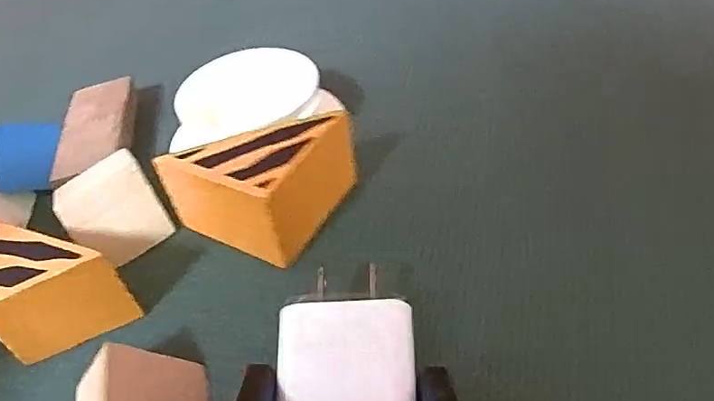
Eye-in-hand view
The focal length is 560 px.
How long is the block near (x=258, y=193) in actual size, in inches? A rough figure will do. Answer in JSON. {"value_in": 2}
